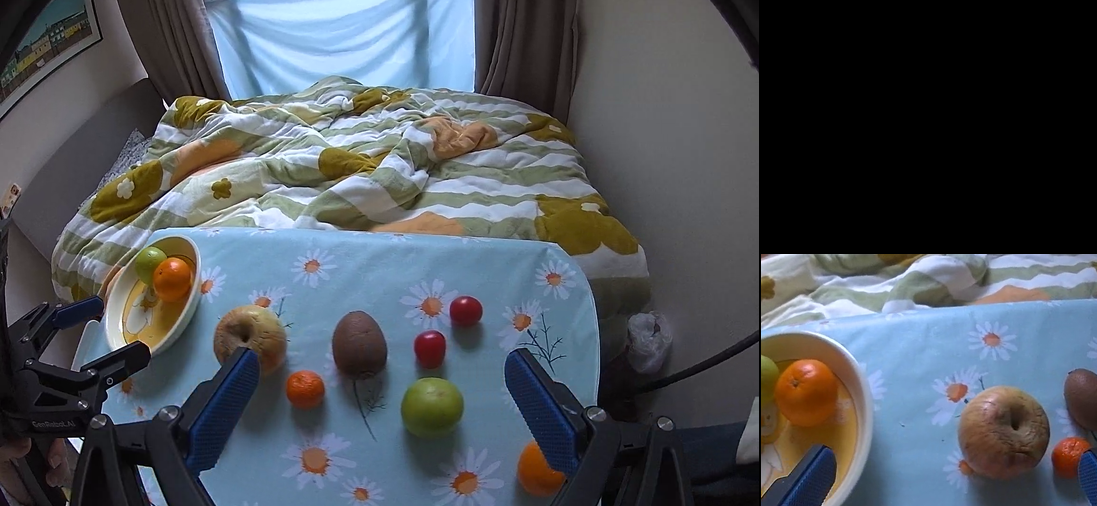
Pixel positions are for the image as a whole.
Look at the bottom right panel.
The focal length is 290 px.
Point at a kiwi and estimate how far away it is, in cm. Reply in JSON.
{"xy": [1091, 399], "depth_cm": 24.4}
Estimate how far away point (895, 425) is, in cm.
25.2
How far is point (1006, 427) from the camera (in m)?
0.195
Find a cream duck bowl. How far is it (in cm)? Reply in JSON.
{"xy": [862, 406], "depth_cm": 22.8}
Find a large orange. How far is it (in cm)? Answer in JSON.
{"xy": [806, 392], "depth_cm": 20.8}
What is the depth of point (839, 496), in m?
0.180
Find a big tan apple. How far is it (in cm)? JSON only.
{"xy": [1003, 432], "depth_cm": 19.2}
